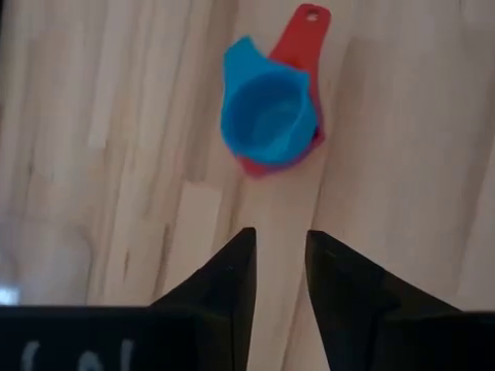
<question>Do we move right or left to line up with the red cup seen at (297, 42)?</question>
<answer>Right</answer>
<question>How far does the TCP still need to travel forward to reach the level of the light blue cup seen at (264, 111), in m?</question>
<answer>0.179 m</answer>
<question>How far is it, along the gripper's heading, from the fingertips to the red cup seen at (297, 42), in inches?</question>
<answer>7.4 in</answer>
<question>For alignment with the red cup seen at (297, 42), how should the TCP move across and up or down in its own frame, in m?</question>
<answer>Right by 0.022 m and up by 0.074 m</answer>
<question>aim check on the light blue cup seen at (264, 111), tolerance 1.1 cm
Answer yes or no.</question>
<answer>No</answer>
